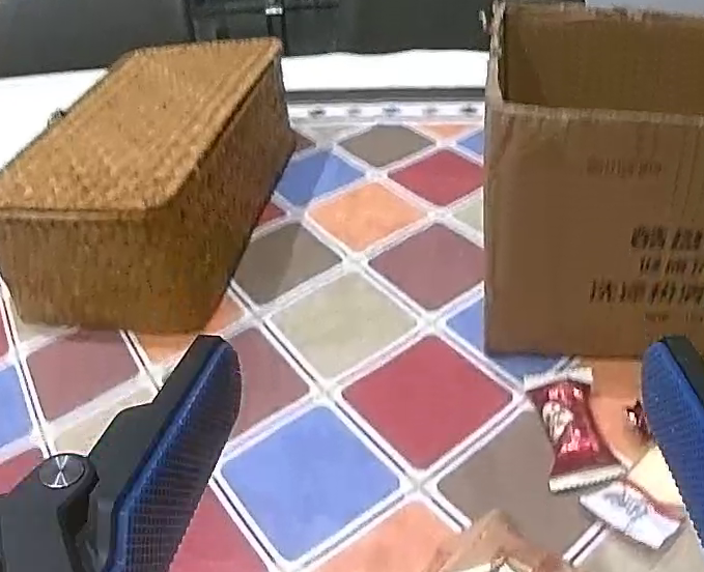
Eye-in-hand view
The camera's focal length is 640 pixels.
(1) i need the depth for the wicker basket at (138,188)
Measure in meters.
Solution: About 0.349 meters from the camera.
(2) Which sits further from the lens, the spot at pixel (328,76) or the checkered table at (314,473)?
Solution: I think the spot at pixel (328,76).
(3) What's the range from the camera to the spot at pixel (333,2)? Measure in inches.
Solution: Maybe 60.7 inches.
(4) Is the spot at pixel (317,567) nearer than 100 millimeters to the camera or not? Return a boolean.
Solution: False
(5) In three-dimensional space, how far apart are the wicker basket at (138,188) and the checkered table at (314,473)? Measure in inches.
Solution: That's roughly 7.2 inches.
